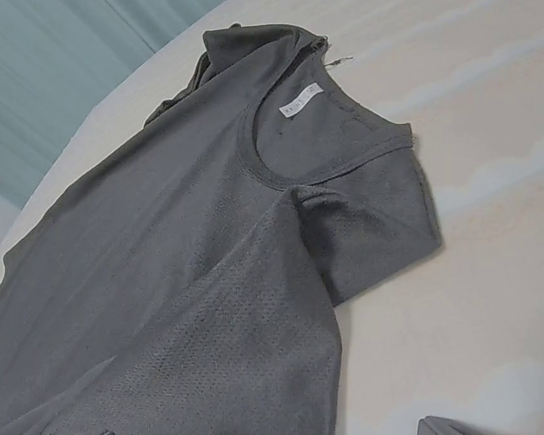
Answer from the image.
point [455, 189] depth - 5 inches.
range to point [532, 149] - 4 inches.
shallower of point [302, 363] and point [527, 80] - Point [302, 363].
